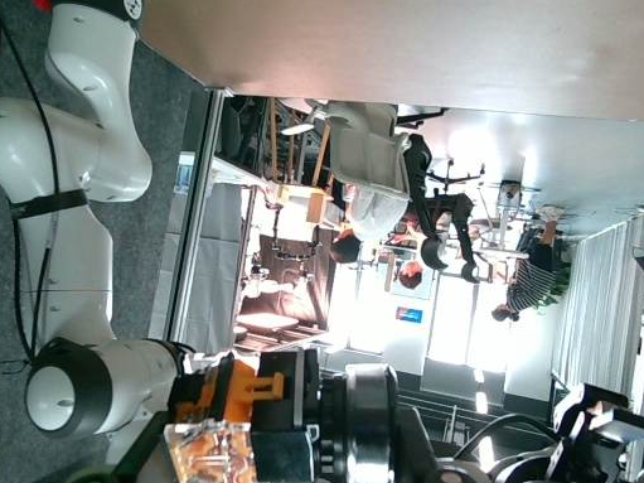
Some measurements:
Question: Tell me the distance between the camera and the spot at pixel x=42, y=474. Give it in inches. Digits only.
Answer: 40.6

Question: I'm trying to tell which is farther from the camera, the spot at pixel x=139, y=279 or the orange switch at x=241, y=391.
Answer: spot at pixel x=139, y=279

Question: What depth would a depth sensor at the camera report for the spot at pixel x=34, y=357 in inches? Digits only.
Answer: 21.8

